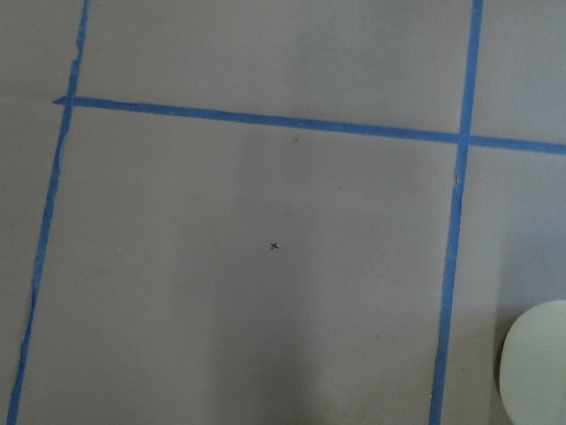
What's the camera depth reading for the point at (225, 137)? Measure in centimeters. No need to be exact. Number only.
41
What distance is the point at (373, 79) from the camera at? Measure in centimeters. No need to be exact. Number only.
40
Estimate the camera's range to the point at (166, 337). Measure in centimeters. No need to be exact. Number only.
40
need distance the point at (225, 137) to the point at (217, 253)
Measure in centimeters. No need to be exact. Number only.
12
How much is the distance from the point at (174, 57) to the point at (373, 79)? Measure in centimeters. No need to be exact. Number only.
20
